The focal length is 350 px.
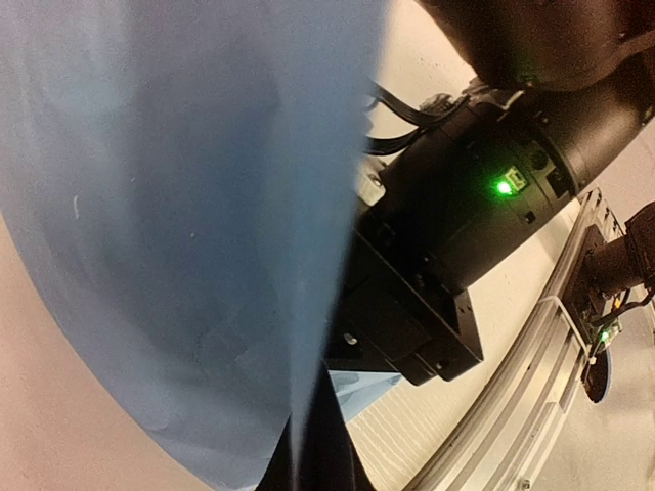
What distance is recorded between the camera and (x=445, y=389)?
21.9 centimetres

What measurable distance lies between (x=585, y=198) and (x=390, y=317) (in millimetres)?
560

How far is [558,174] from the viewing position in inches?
3.39

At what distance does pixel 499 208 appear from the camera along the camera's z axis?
0.305 feet

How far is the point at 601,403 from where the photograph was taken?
0.879 feet

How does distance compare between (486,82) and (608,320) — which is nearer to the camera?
(486,82)

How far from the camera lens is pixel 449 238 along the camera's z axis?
100 millimetres

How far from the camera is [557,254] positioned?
13.78 inches

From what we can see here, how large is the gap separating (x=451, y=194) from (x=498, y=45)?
0.05 metres

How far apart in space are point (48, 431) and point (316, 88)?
0.24 meters

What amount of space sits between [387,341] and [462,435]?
6.77 inches

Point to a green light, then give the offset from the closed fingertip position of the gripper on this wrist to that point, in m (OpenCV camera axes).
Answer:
[500, 185], offset (0.052, -0.067, -0.003)

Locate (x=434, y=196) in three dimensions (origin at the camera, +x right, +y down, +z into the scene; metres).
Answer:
(0.035, -0.013, 0.100)

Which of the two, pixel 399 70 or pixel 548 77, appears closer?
pixel 548 77

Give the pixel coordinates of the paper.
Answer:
(173,205)

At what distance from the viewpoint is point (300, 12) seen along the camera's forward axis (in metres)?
0.20

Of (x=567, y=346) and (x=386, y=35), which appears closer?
(x=567, y=346)

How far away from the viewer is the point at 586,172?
0.09 meters

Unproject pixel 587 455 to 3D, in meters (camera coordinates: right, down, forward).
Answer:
(0.274, 0.220, 0.232)
